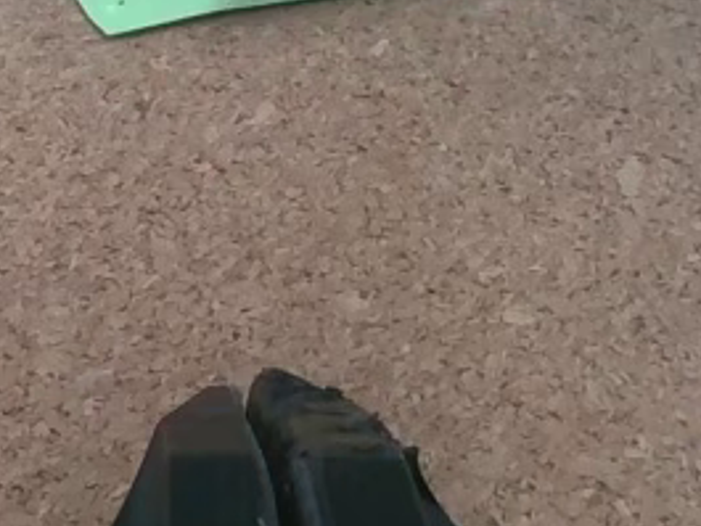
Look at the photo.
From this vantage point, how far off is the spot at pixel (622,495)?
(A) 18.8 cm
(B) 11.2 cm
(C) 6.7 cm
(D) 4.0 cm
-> (B)
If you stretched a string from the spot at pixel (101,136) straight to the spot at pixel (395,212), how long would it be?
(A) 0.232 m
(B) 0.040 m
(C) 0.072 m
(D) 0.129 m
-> (B)
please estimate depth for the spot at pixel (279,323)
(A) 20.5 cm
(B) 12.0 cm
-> (B)
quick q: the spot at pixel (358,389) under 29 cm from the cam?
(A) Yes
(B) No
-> (A)
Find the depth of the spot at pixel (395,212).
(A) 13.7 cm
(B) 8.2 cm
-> (A)
